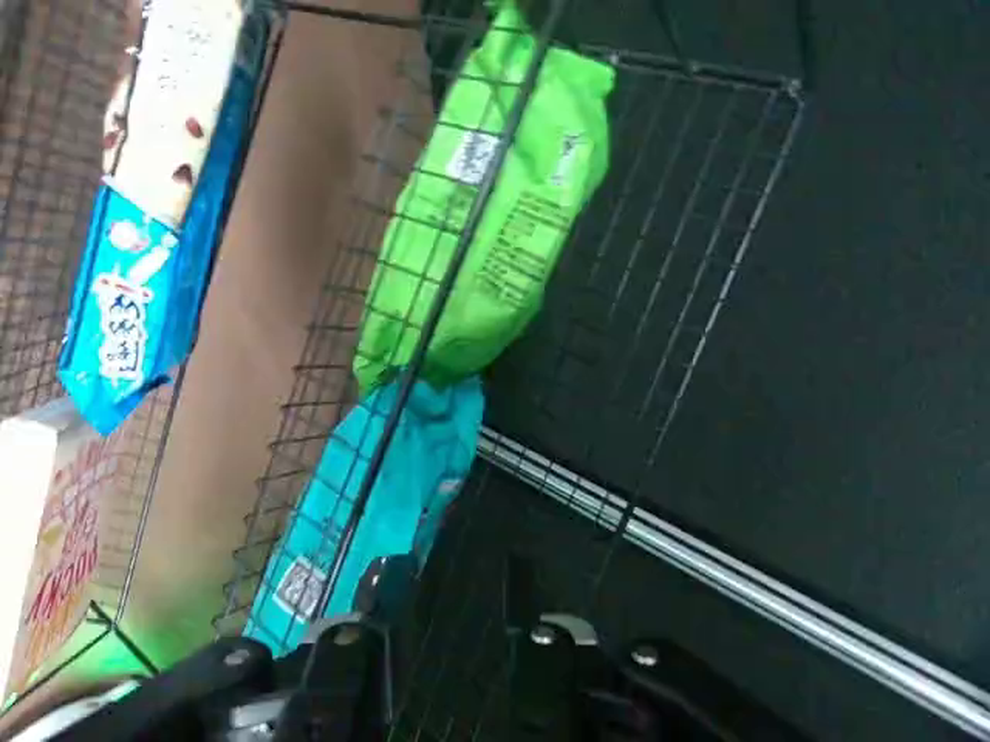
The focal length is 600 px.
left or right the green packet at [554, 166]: Right.
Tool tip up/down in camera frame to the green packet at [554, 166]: Up.
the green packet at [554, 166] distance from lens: 18 cm.
